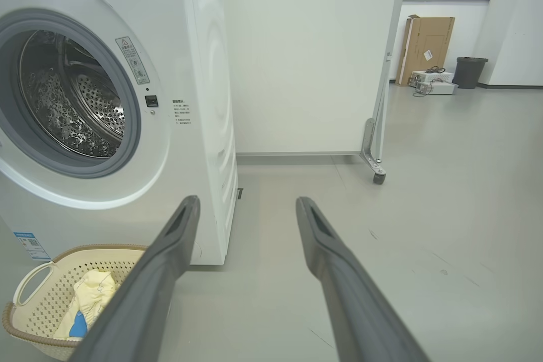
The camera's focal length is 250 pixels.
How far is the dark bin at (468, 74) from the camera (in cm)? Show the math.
Real span ≈ 27.7 cm
Opposite edges: (466, 88), (472, 57)
Span in pixels = √((472 - 466)² + (88 - 57)²) = 32 px
Distance = focal length × real span / span in pixels = 250 × 27.7 / 32 = 216.4 cm
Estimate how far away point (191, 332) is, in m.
0.565
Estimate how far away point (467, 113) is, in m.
1.793
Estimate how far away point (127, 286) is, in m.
0.070
